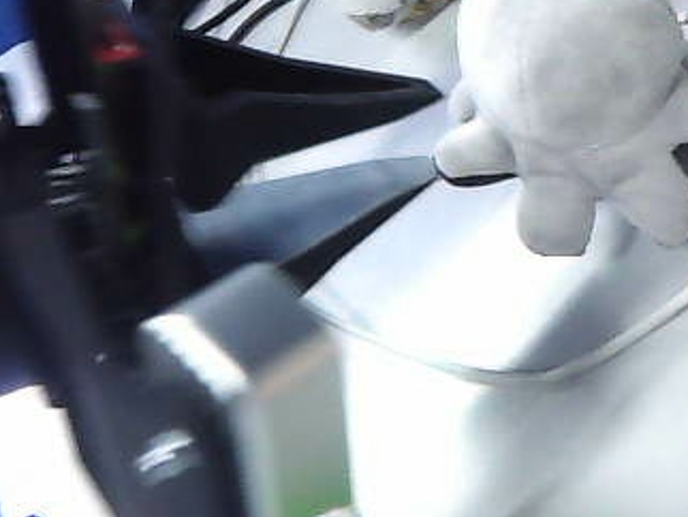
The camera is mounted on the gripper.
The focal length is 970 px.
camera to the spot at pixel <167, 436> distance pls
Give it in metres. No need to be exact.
Depth: 0.15 metres.
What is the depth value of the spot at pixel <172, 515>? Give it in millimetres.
Its depth is about 162 millimetres.
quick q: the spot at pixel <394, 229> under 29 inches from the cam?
Yes.
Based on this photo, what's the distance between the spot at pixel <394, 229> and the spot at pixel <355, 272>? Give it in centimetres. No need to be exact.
2 centimetres
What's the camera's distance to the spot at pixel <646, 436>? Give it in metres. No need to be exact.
The spot at pixel <646, 436> sits about 0.25 metres away.
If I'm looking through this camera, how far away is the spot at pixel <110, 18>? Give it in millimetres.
I'd estimate 205 millimetres.
